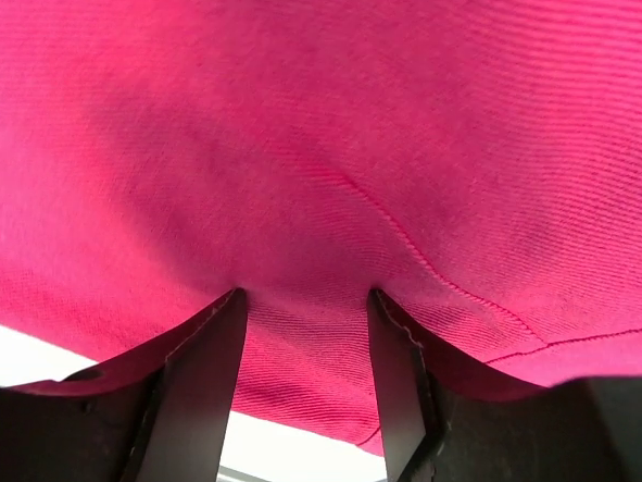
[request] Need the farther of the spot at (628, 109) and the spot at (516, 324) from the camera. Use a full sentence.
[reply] Seen from the camera, of the spot at (628, 109) and the spot at (516, 324) the further one is the spot at (516, 324).
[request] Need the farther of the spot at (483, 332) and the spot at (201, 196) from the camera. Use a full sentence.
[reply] Seen from the camera, of the spot at (483, 332) and the spot at (201, 196) the further one is the spot at (483, 332).
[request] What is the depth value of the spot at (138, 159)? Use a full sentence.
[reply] Measured from the camera, the spot at (138, 159) is 110 millimetres away.
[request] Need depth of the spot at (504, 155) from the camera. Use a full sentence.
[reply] From the lens, the spot at (504, 155) is about 103 millimetres away.
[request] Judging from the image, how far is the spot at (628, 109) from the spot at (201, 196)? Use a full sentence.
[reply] The spot at (628, 109) and the spot at (201, 196) are 105 millimetres apart.
